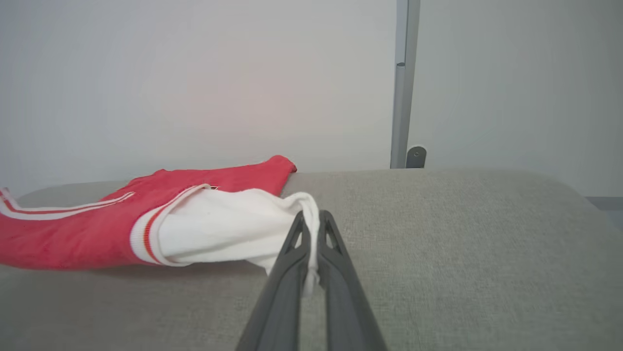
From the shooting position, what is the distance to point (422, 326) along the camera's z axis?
0.185 m

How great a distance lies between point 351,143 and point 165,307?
435mm

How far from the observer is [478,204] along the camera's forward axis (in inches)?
11.29

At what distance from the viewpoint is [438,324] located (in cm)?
18.4

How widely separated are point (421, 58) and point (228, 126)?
1.363ft

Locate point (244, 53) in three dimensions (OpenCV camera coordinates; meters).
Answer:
(-0.127, -0.263, 0.447)

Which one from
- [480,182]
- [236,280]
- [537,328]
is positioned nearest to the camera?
[537,328]

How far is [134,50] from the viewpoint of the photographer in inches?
18.27

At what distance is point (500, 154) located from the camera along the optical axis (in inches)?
20.10

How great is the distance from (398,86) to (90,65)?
25.33 inches

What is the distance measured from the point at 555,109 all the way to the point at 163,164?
885 millimetres

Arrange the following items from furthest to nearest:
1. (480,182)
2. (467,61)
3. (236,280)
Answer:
(467,61)
(480,182)
(236,280)

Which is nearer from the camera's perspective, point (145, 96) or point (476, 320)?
point (476, 320)

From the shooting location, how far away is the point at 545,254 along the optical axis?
0.219m

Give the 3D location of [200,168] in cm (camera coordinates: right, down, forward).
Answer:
(-29.2, -6.4, 62.2)

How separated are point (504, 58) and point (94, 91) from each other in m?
0.847

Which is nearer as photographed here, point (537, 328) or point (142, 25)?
point (537, 328)

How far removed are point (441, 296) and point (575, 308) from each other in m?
0.102

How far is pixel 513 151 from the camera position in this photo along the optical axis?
502 mm

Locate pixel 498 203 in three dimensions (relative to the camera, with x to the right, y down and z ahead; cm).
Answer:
(22.4, 1.2, 28.3)

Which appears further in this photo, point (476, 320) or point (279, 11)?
point (279, 11)

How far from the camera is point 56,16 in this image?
432mm

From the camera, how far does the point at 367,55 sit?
42.2 centimetres
